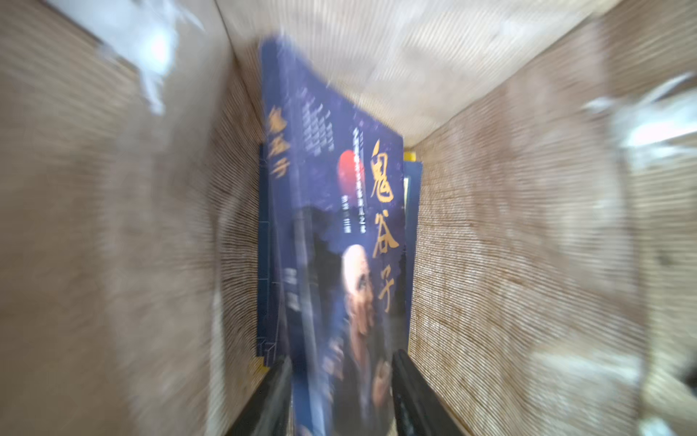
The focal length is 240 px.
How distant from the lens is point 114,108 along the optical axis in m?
0.070

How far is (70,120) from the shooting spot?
62 mm

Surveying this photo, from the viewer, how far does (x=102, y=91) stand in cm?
6.7

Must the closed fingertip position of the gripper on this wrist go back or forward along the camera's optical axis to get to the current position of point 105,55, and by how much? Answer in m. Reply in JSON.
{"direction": "back", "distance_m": 0.030}

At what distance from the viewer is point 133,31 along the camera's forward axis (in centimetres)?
7.0

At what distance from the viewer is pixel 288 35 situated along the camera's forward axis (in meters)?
0.116

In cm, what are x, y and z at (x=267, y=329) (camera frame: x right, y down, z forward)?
(-6.7, 8.9, 21.8)

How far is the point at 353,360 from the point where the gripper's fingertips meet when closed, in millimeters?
23

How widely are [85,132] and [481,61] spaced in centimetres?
15.8

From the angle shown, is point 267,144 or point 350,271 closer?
point 267,144

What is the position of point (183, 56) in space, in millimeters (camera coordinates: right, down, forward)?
(-60, -58, 91)

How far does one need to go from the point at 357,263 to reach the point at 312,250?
0.037 metres

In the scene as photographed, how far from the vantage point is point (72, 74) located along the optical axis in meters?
0.061

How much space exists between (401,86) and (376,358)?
0.492 feet

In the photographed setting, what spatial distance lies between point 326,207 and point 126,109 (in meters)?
0.072

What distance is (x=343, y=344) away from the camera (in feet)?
0.361

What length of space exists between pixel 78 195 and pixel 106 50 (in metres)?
0.037

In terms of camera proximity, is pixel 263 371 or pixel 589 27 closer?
pixel 589 27

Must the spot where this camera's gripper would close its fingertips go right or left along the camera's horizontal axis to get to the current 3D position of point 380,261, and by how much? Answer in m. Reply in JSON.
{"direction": "right", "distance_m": 0.023}

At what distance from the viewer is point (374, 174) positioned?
14.7 centimetres

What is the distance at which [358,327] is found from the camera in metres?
0.122

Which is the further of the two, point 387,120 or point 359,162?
point 387,120

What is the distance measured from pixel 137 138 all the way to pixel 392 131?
5.60 inches

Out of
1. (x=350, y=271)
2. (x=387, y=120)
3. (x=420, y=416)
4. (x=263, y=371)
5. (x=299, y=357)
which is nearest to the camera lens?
(x=420, y=416)

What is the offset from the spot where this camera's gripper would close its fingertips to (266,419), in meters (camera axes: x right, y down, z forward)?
(-0.020, -0.003, -0.032)

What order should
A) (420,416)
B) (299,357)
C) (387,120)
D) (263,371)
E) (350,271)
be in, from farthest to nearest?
(263,371) > (387,120) > (350,271) > (299,357) > (420,416)

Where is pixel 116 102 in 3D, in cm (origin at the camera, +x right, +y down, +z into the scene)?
(-6.5, -3.3, 7.1)
